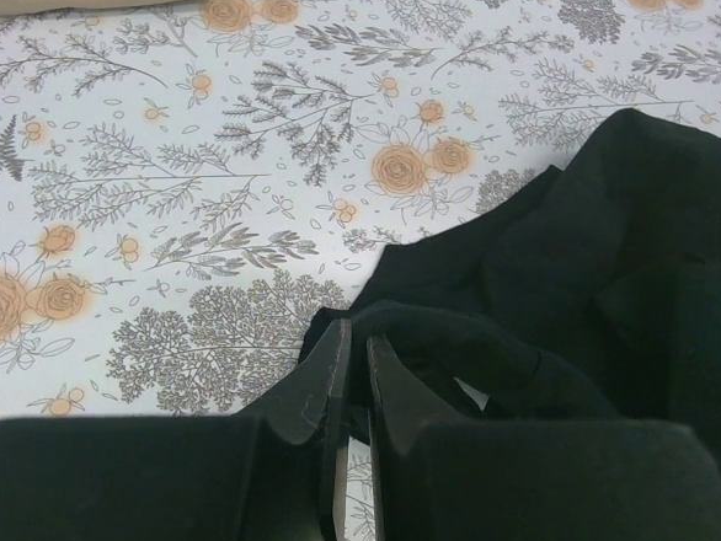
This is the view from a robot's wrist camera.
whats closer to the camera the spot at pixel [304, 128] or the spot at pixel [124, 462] The spot at pixel [124, 462]
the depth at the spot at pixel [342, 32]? Approximately 37.4 centimeters
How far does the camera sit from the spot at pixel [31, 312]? Approximately 29.6 centimeters
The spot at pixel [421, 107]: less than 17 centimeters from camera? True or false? False
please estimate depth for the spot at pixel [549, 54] Approximately 39.1 centimeters
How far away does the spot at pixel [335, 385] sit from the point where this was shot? Approximately 9.9 centimeters
